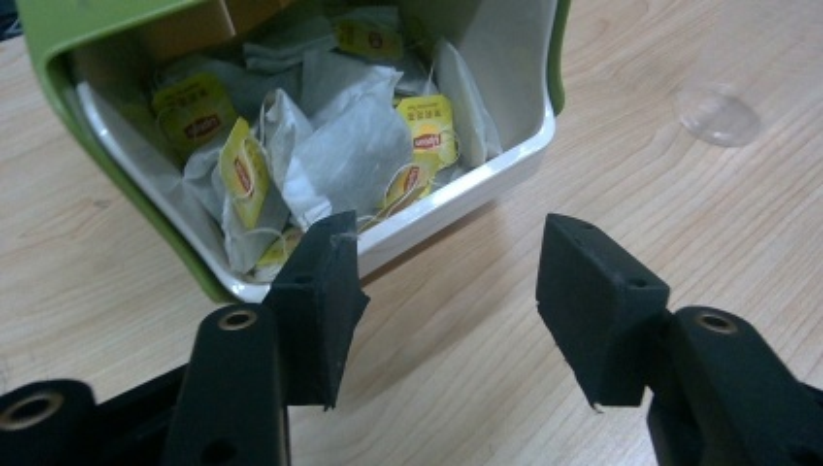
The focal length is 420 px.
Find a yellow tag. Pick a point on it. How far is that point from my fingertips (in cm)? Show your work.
Where the fingertips would meet: pixel (447, 261), depth ~ 11.4 cm
Yellow tag: pixel (243, 173), depth ~ 13.8 cm
Forward = object depth - fingertip depth = 13.8 - 11.4 = 2.4 cm
Right of the fingertips ~ -6.5 cm
Down from the fingertips ~ -2.7 cm
Total distance = sqrt(forward**2 + right**2 + down**2) = sqrt(2.4**2 + (-6.5)**2 + (-2.7)**2) = 7.4 cm
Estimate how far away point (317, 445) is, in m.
0.163
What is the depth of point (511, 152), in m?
0.154
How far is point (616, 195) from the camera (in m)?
0.222
